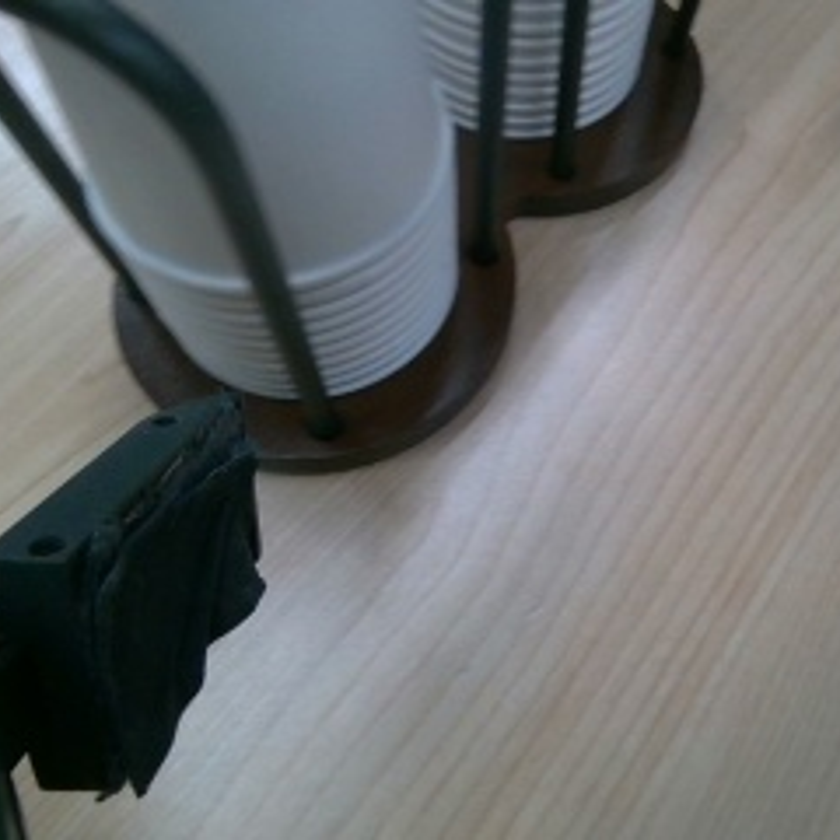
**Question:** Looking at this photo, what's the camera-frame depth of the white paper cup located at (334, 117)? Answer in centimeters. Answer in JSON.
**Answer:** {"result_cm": 12.3}

